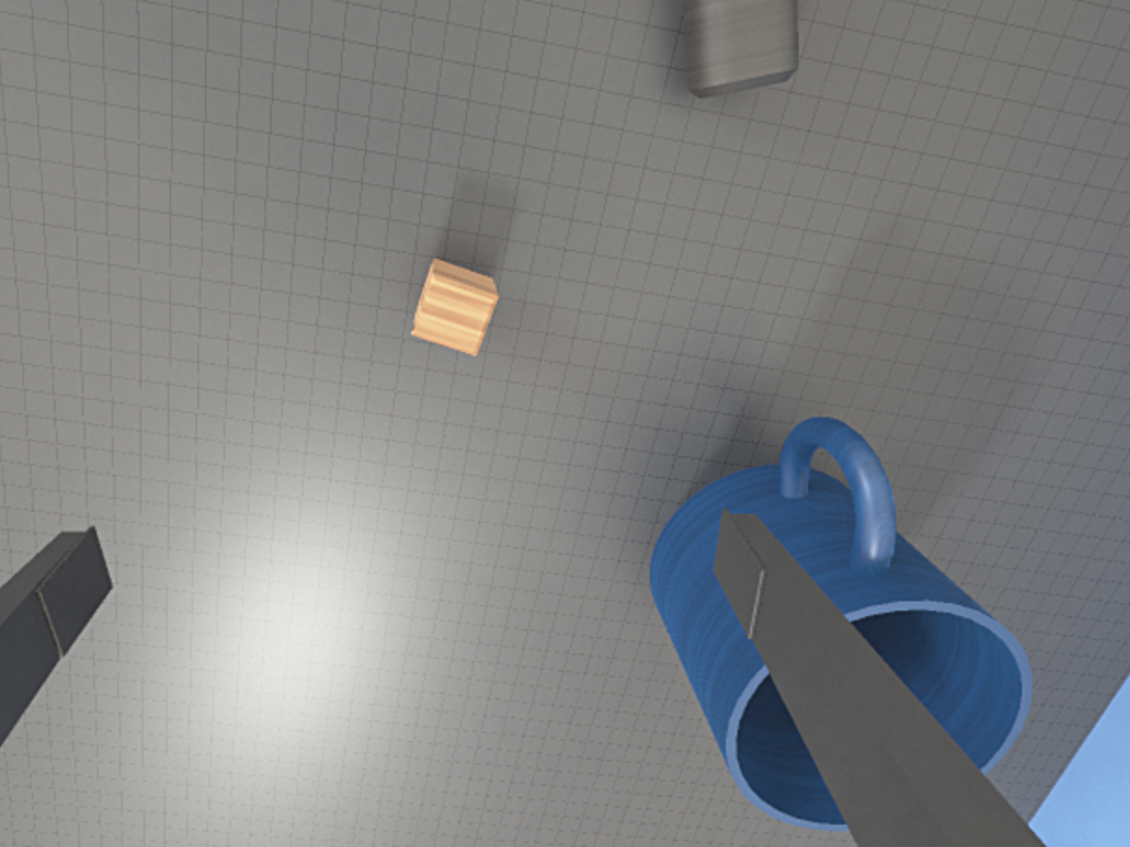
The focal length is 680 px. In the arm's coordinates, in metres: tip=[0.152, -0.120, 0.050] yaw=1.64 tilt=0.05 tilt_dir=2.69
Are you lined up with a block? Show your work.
Block: at (455, 308)
Spot straight below the gripper: (428, 319)
Offset right in the picture ~ 0.009 m
Offset up in the picture ~ 0.010 m
Picture right, in the arm's axes = (cos(yaw), sin(yaw)) = (cos(1.64), sin(1.64)) = (-0.069, 0.998)
Picture up, in the arm's axes = (-sin(yaw), cos(yaw)) = (-0.998, -0.069)
Move = offset right * picture right + offset up * picture up = 0.009 * (-0.069, 0.998) + 0.010 * (-0.998, -0.069) = (-0.011, 0.008) m
New position = tip + move = (0.152, -0.120) + (-0.011, 0.008) = (0.141, -0.112) m
Length of the move = sqrt((-0.011)**2 + 0.008**2) = 0.014 m
Lined up (within 0.02 m)? 0.014 < 0.02, so yes
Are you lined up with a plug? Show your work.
Plug: at (739, 21)
Spot straight below the gripper: (428, 319)
Offset right in the picture ~ 0.088 m
Offset up in the picture ~ 0.085 m
Picture right, in the arm's axes = (cos(yaw), sin(yaw)) = (cos(1.64), sin(1.64)) = (-0.069, 0.998)
Picture up, in the arm's axes = (-sin(yaw), cos(yaw)) = (-0.998, -0.069)
Move = offset right * picture right + offset up * picture up = 0.088 * (-0.069, 0.998) + 0.085 * (-0.998, -0.069) = (-0.091, 0.082) m
New position = tip + move = (0.152, -0.120) + (-0.091, 0.082) = (0.061, -0.038) m
Length of the move = sqrt((-0.091)**2 + 0.082**2) = 0.122 m
Lined up (within 0.02 m)? 0.122 >= 0.02, so no
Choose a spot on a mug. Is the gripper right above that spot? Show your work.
Mug: at (860, 581)
Spot straight below the gripper: (428, 319)
Offset right in the picture ~ 0.122 m
Offset up in the picture ~ -0.063 m
Picture right, in the arm's axes = (cos(yaw), sin(yaw)) = (cos(1.64), sin(1.64)) = (-0.069, 0.998)
Picture up, in the arm's axes = (-sin(yaw), cos(yaw)) = (-0.998, -0.069)
Move = offset right * picture right + offset up * picture up = 0.122 * (-0.069, 0.998) + (-0.063) * (-0.998, -0.069) = (0.054, 0.126) m
New position = tip + move = (0.152, -0.120) + (0.054, 0.126) = (0.206, 0.006) m
Length of the move = sqrt(0.054**2 + 0.126**2) = 0.137 m
Lined up (within 0.02 m)? 0.137 >= 0.02, so no
